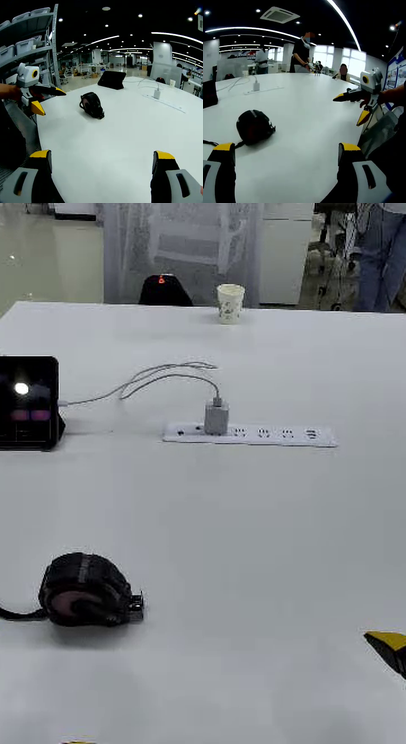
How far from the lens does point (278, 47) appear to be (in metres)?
5.561

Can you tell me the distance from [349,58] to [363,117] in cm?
589.3

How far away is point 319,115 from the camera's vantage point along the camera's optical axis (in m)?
0.392

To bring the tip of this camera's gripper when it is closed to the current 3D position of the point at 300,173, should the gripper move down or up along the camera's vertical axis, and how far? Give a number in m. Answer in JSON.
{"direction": "down", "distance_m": 0.103}

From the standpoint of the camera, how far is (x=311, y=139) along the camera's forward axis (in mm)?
260

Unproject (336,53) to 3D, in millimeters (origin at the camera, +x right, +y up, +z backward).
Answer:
(2274, 3126, -5114)

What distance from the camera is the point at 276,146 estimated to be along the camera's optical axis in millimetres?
214

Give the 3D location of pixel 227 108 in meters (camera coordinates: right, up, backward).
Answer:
(-0.350, -0.031, -0.300)

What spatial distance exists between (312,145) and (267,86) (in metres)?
0.587

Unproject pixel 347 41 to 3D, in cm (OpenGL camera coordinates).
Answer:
(250.5, 326.3, -371.3)

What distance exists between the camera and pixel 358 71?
444.8cm

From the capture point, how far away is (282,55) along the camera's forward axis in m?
5.812

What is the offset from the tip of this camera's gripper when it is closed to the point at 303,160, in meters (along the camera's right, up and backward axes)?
(0.018, -0.086, -0.079)

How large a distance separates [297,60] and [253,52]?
542.4 centimetres

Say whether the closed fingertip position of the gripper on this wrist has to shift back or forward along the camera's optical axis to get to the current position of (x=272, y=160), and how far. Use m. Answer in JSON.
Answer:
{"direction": "forward", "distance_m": 0.058}

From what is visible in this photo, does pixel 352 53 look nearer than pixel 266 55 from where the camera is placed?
No

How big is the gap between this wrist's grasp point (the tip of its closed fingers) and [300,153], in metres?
0.123

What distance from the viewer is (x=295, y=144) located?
23.5 centimetres

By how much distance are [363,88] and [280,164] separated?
344 mm

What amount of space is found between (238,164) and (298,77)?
1.177 m

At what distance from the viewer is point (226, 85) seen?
22.36 inches

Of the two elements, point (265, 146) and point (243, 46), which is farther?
point (243, 46)

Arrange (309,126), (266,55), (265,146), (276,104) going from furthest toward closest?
(266,55), (276,104), (309,126), (265,146)

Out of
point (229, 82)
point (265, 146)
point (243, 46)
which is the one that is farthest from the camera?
point (243, 46)

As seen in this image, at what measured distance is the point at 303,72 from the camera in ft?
5.579

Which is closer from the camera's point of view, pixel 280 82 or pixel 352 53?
pixel 280 82

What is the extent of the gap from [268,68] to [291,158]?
3.687 meters
